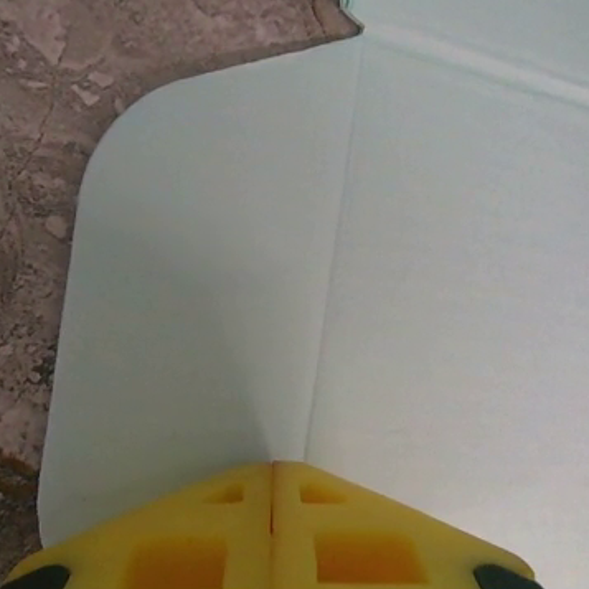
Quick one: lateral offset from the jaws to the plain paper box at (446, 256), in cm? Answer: 2.9 cm right
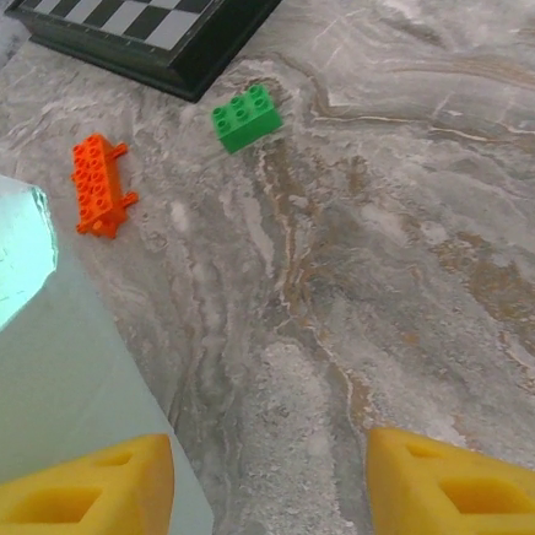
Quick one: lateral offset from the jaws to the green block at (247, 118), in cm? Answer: 1.3 cm left
